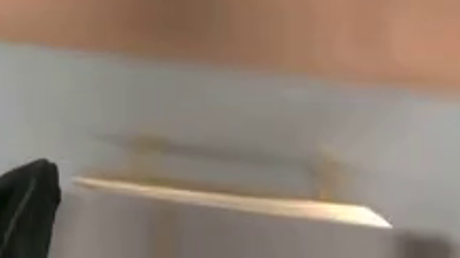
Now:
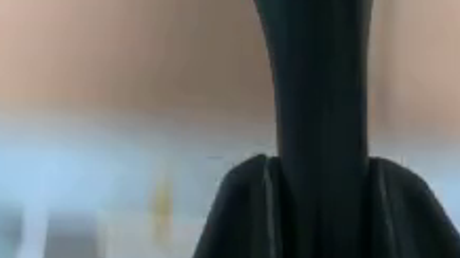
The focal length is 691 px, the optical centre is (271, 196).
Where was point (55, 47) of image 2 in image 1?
out of view
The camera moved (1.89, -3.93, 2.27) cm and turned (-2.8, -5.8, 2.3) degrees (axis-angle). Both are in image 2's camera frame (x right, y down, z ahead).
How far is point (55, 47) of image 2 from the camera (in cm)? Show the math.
Match in image 1: out of view, so can't triangulate
Estimated depth: about 24.1 cm
